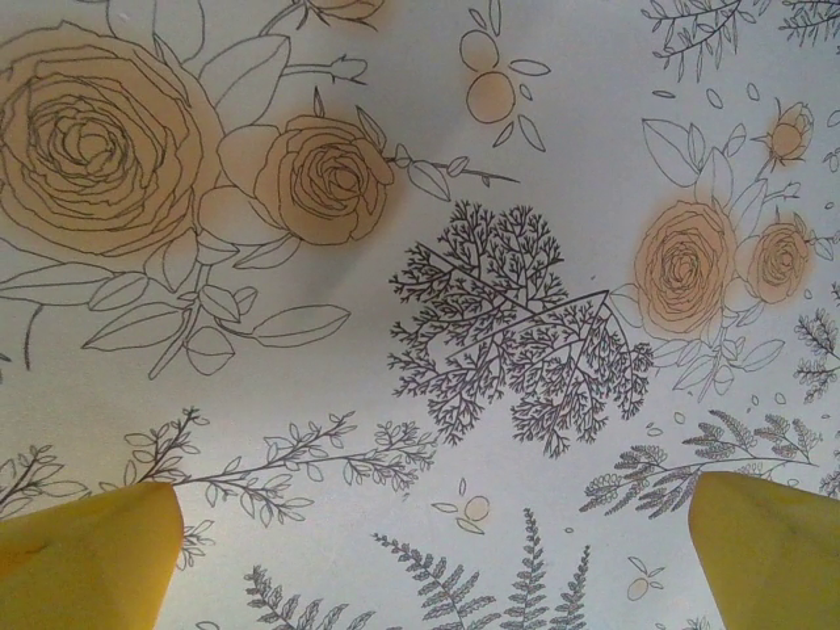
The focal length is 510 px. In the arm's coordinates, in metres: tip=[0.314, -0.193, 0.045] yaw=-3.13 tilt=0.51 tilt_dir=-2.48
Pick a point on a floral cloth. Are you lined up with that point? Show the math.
Floral cloth: at (499, 330)
Going straight down, the gripper lands at: (381, 445)
Offset right in the image: about 0.031 m
Offset up in the image: about 0.025 m
Image right, in the arm's axes = (cos(yaw), sin(yaw)) = (cos(-3.13), sin(-3.13)) = (-1.000, -0.012)
Image up, in the arm's axes = (-sin(yaw), cos(yaw)) = (0.012, -1.000)
Move = offset right * image right + offset up * image up = 0.031 * (-1.000, -0.012) + 0.025 * (0.012, -1.000) = (-0.031, -0.025) m
Goal = tip + move = (0.314, -0.193) + (-0.031, -0.025) = (0.283, -0.218) m
Distance to move = sqrt((-0.031)^2 + (-0.025)^2) = 0.040 m
Lined up (within 0.02 m)? 0.040 >= 0.02, so no
